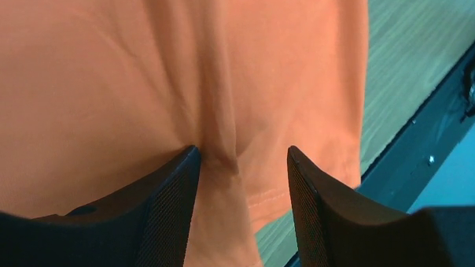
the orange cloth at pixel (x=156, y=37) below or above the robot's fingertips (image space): above
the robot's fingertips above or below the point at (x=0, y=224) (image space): above
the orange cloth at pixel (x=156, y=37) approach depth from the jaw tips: 27 mm
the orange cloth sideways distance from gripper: left by 35 mm
